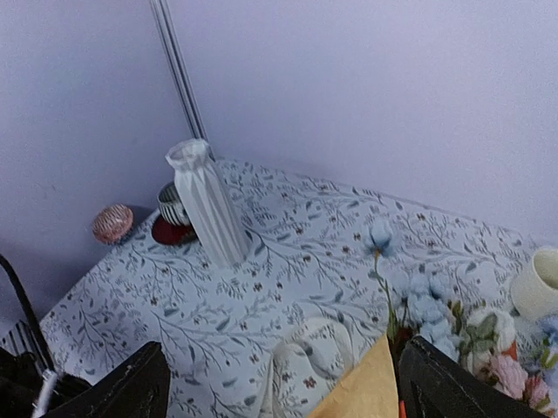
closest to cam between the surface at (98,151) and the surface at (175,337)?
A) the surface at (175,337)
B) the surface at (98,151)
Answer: A
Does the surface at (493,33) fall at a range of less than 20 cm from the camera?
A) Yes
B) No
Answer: B
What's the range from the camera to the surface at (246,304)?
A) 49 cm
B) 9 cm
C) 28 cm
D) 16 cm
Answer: A
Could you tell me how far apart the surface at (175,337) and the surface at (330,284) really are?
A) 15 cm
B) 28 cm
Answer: B
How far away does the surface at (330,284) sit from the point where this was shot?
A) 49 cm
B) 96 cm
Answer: A
